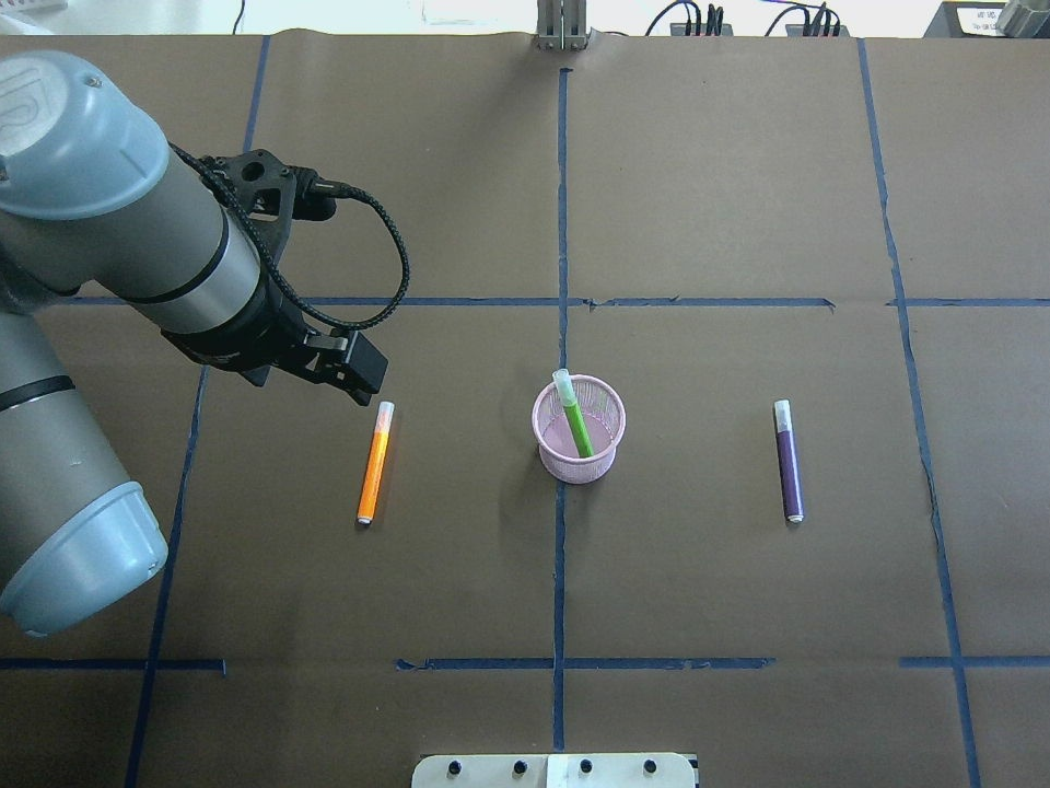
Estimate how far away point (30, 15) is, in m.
1.169
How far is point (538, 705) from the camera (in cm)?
74.0
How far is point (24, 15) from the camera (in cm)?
116.1
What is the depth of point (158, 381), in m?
0.858
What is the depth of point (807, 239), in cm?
93.1
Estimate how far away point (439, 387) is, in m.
0.860
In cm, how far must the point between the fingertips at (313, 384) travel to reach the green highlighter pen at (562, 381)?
24.0
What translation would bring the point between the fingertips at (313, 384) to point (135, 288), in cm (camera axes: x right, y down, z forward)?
-1.3, -4.7, -22.8
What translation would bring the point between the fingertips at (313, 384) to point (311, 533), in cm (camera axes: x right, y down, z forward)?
-6.2, 15.3, 17.2
